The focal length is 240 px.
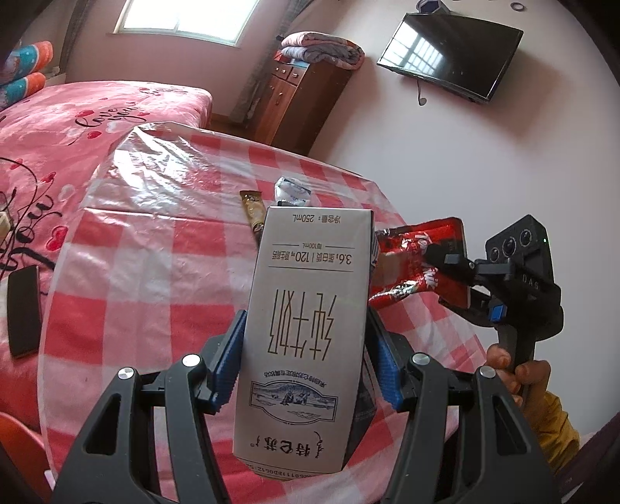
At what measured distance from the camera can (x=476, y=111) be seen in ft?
2.029

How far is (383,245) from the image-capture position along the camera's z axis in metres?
0.182

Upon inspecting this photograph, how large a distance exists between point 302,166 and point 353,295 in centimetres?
42.5

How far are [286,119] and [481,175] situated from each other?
1261 mm

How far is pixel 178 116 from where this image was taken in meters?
0.653

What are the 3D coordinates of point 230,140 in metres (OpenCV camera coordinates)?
(-0.143, -0.212, 0.398)

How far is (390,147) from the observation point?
1.026 meters

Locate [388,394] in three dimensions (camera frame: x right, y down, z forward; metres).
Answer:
(0.030, 0.052, 0.073)

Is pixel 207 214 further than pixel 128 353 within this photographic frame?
Yes

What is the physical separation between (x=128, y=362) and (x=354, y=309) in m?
0.157

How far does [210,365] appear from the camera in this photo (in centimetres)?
7.4

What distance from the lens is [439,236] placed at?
183 millimetres

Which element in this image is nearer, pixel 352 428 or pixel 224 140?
pixel 352 428

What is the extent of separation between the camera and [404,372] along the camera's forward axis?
0.235 ft

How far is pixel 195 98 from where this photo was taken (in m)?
0.947

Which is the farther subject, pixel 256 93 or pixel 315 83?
pixel 256 93

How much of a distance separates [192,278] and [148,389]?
145mm

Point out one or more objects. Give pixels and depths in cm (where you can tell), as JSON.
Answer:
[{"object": "red bag", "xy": [411, 260], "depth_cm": 17.0}, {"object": "crumpled white-blue wrapper", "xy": [293, 190], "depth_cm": 33.9}, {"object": "black phone", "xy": [25, 310]}, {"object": "red-checked table", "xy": [155, 264], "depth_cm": 18.4}, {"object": "pink bed", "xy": [58, 128]}, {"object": "wooden cabinet", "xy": [298, 101], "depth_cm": 135.4}]
